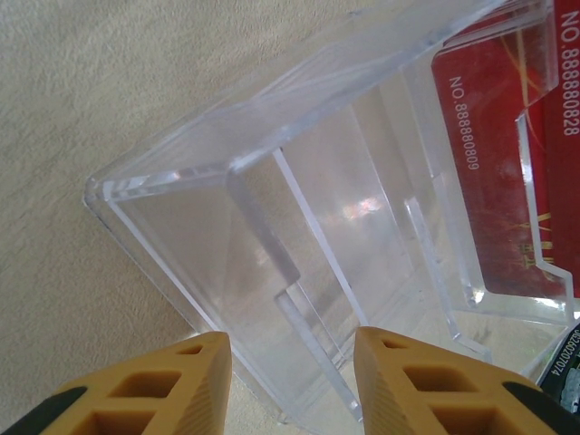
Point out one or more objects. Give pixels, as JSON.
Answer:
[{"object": "clear case", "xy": [227, 236]}]

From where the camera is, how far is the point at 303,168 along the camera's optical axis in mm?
110

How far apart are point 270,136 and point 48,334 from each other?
7.4 centimetres

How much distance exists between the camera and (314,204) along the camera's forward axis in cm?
11.5

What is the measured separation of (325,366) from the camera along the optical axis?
131 mm

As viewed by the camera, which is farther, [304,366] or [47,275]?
[304,366]

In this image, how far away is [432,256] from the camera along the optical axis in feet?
0.513

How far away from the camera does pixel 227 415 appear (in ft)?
0.374

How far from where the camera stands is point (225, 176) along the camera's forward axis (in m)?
0.096

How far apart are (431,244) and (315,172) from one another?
0.073 meters

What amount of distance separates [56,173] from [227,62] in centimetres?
4.9

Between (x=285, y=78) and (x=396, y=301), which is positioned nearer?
(x=285, y=78)

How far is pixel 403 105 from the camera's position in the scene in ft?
0.427

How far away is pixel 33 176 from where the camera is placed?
2.90 inches

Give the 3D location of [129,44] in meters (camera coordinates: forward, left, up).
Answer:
(0.079, 0.035, 0.038)

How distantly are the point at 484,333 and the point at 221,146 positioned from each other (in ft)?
0.619

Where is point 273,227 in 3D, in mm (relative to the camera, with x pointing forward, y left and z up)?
(109, 4, -4)

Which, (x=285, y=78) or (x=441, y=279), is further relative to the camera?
(x=441, y=279)
